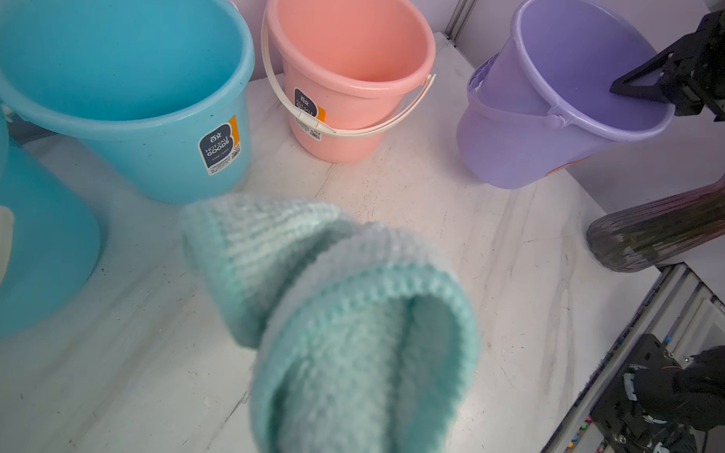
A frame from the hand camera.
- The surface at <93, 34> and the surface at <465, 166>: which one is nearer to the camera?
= surface at <93, 34>
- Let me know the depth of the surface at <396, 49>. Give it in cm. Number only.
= 40.3
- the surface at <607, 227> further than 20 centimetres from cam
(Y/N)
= Y
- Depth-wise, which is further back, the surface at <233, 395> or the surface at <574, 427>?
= surface at <574, 427>
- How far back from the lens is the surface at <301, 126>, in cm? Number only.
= 40.9
